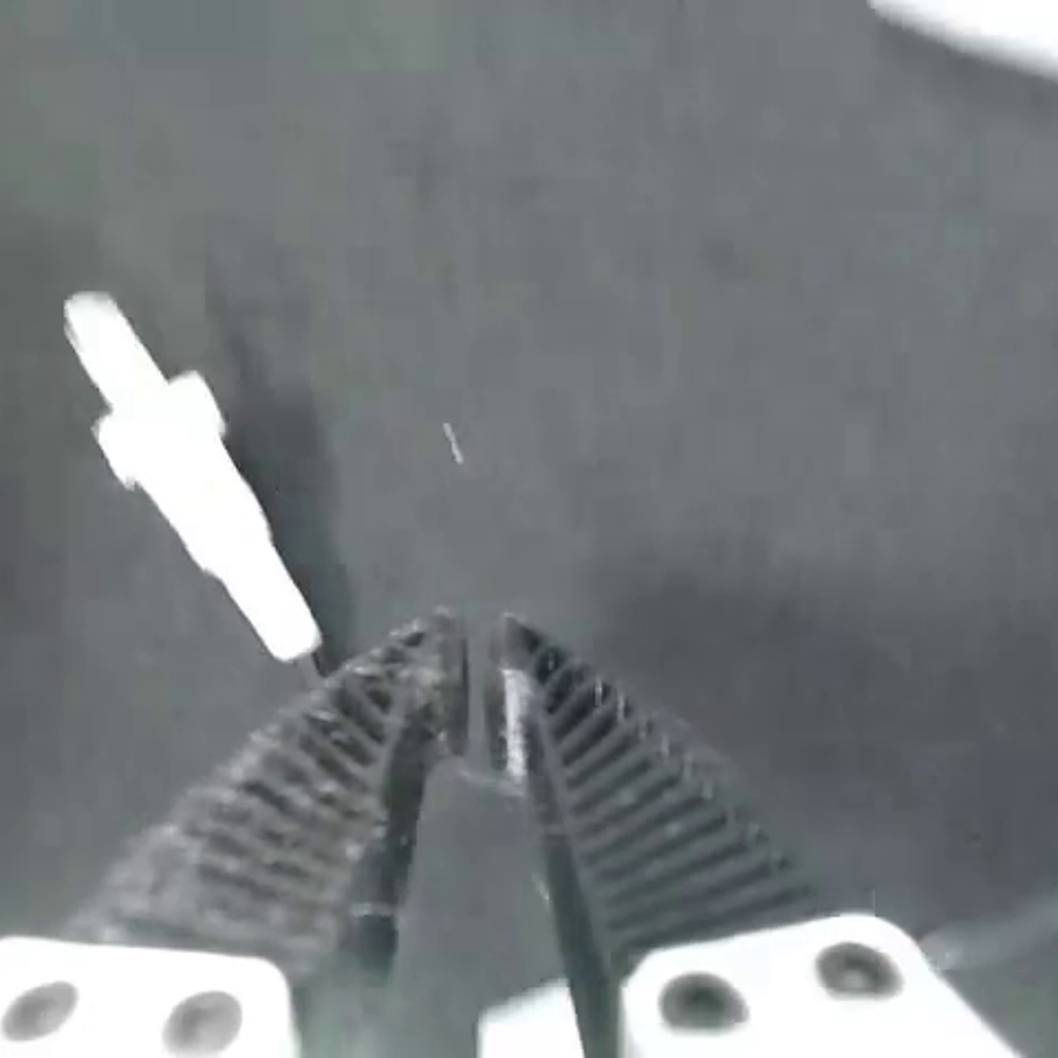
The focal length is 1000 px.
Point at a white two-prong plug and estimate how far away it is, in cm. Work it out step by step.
Location: (179, 452)
Edge pixels: (92, 291), (274, 655)
Size in the image = √((274 − 92)² + (655 − 291)²) = 407 px
Actual size ≈ 6.2 cm
Distance = focal length × actual size ÷ size in the image = 1000 × 6.2 ÷ 407 = 15.2 cm
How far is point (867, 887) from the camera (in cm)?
16.2
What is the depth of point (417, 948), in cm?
16.1
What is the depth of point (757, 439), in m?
0.155
